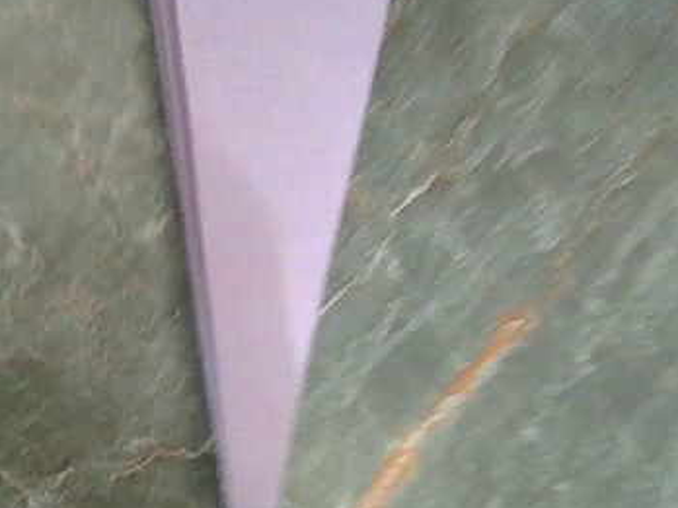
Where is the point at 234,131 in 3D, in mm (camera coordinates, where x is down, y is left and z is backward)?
(-17, 15, -109)

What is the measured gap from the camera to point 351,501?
12.3 centimetres

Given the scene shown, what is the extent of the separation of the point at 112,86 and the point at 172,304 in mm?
30

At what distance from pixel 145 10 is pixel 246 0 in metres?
0.015

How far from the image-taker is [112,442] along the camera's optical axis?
102 millimetres

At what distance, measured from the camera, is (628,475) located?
0.159 meters

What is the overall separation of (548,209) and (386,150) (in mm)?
38

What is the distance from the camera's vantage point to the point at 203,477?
109 mm

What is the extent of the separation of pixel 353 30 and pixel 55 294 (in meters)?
0.059

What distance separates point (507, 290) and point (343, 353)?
1.41 inches

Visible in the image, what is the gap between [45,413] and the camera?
98 millimetres

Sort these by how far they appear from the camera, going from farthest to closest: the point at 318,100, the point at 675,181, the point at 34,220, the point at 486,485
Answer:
the point at 675,181 > the point at 486,485 > the point at 318,100 > the point at 34,220

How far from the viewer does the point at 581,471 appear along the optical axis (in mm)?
151

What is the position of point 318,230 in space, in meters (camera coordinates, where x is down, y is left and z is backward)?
(-0.003, 0.003, -0.118)

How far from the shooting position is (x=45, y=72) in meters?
0.097

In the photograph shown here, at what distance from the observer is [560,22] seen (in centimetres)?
14.4

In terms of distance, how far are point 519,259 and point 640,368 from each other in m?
0.042

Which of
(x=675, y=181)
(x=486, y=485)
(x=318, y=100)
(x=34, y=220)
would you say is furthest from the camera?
(x=675, y=181)

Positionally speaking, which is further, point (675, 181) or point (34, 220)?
point (675, 181)

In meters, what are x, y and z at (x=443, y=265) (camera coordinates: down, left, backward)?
(0.002, -0.018, -0.131)

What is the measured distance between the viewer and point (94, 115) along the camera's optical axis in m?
0.100

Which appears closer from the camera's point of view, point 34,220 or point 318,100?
point 34,220

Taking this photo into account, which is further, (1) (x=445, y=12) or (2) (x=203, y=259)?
(1) (x=445, y=12)
